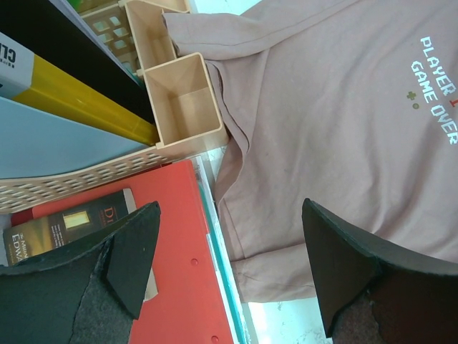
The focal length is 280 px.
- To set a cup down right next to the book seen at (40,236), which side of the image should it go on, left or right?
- Left
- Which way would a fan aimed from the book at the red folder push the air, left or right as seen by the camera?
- Right
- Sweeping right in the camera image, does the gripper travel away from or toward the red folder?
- Away from
